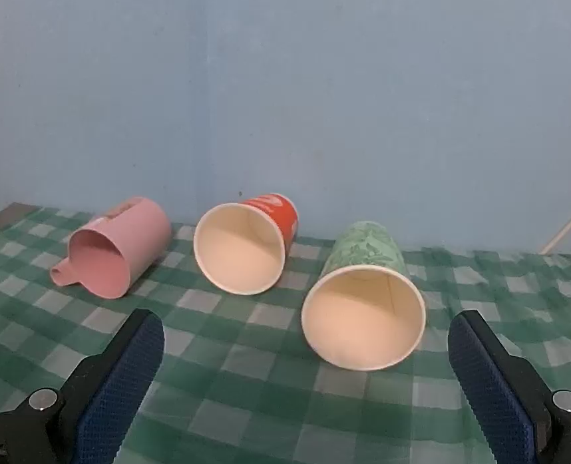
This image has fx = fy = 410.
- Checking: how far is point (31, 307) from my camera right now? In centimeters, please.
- Approximately 34.3 cm.
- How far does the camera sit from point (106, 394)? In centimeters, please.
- Point (106, 394) sits about 7.8 cm away.
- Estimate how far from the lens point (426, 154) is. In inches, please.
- Around 16.3 in.
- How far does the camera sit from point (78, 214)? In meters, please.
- Depth: 0.538 m.
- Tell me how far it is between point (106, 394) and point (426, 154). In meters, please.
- They're about 0.403 m apart.
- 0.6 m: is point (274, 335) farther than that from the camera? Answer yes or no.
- no
